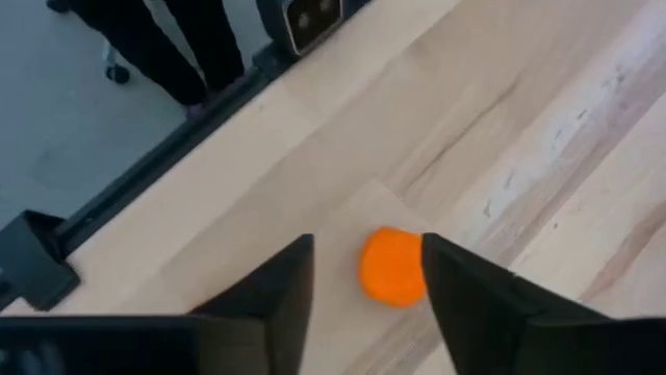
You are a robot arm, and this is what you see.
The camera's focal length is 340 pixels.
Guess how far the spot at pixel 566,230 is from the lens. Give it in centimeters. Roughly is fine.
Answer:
Depth: 19 cm.
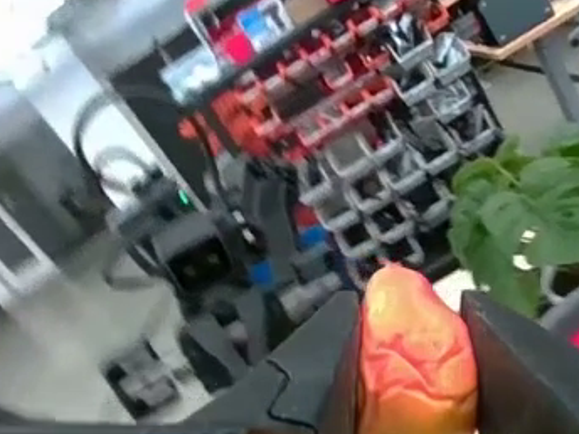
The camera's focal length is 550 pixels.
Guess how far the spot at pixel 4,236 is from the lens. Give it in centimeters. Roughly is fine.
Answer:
Depth: 568 cm.
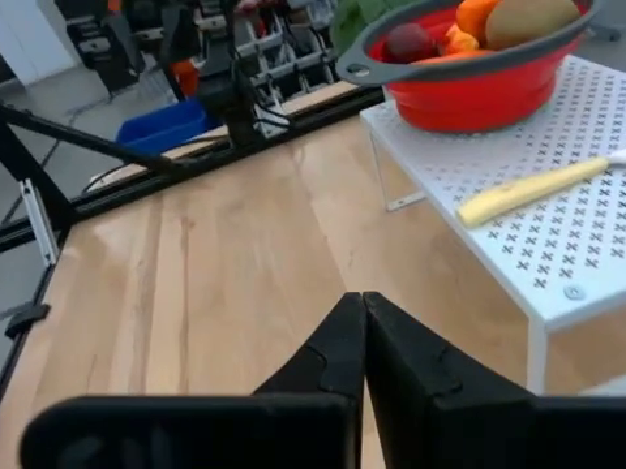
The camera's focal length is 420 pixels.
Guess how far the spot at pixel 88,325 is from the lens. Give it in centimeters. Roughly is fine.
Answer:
Depth: 54 cm.
